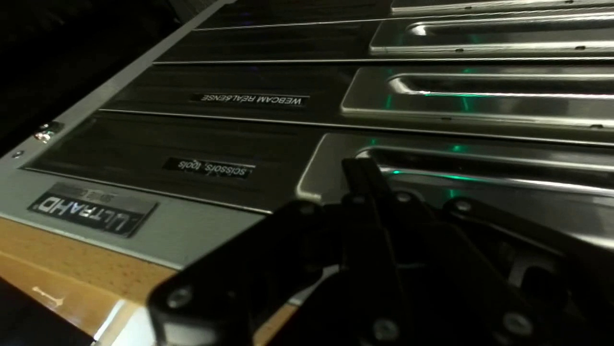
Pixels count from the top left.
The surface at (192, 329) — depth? approx. 0.074 metres
